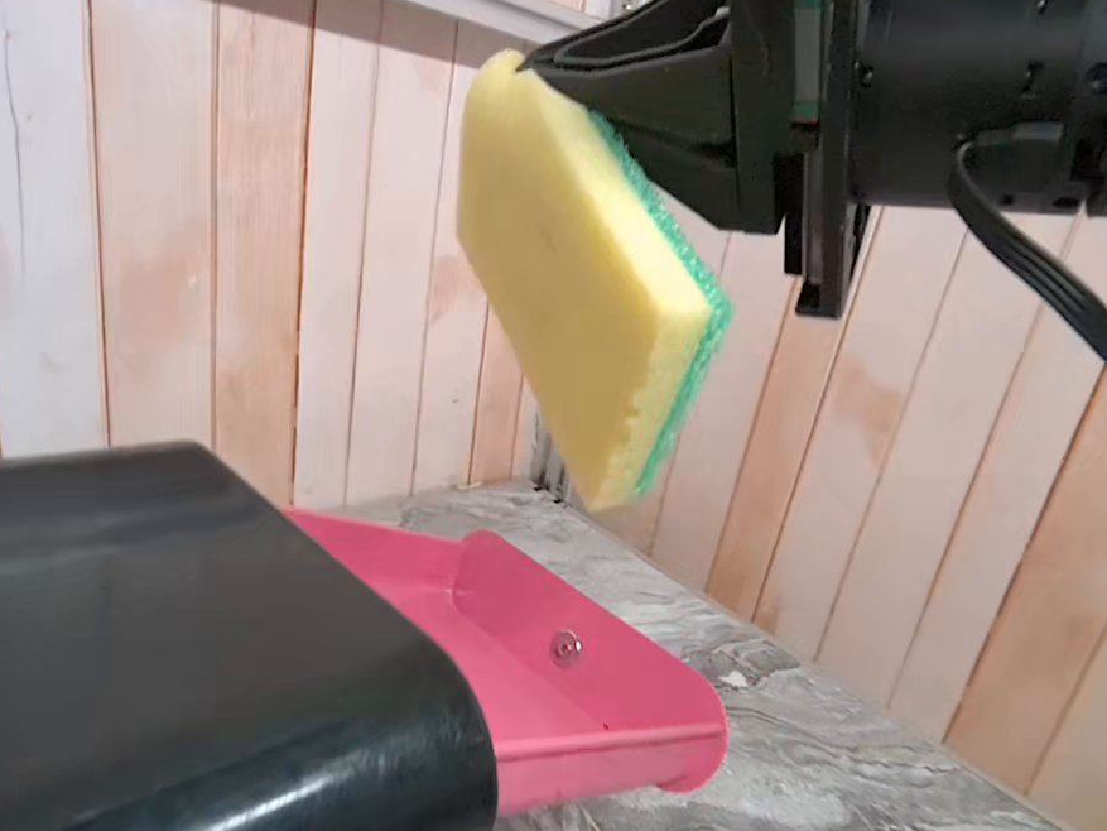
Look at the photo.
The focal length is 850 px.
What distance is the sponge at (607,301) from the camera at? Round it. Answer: It's about 9 in away.
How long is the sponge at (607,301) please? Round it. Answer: 5 in, roughly.
